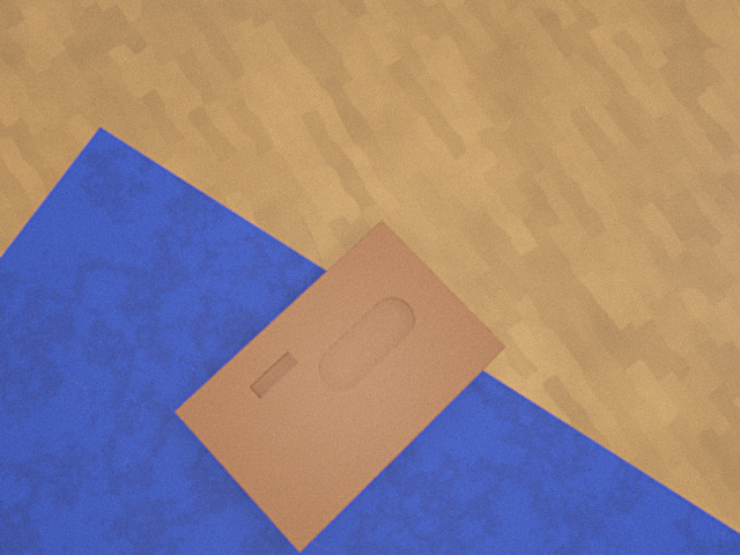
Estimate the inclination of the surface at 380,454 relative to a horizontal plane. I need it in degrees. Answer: 0
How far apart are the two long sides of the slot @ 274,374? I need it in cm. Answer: 1.0
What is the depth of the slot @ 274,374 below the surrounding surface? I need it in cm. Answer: 0.5
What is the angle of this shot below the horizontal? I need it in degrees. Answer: 80
